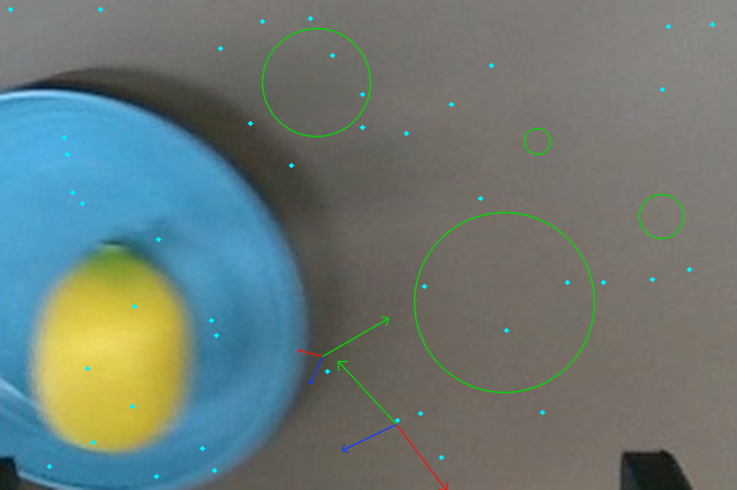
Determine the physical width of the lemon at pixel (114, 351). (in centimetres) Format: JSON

{"result_cm": 6.5}

